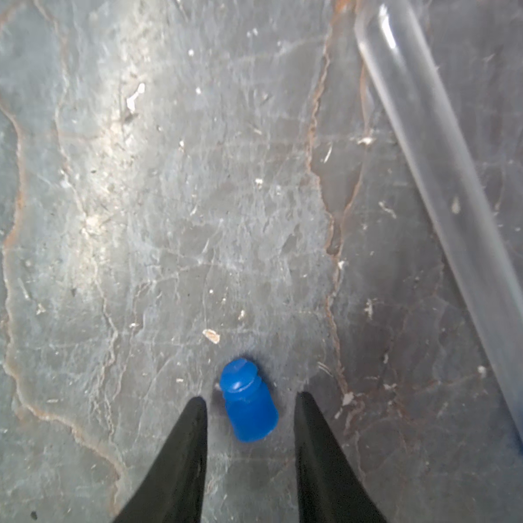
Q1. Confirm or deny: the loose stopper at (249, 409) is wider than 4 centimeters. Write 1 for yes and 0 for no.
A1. 0

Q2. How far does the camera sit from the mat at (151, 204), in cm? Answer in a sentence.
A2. The mat at (151, 204) sits 9.4 centimeters from the camera.

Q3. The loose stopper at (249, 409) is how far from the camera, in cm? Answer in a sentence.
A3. Looking through the camera, the loose stopper at (249, 409) is about 10.1 centimeters away.

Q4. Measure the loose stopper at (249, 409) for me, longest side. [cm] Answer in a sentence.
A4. The span of the loose stopper at (249, 409) along its longest direction is 2.8 centimeters.

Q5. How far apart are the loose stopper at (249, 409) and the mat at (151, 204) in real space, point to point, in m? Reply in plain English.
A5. Straight-line distance, the loose stopper at (249, 409) to the mat at (151, 204): 0.073 meters.

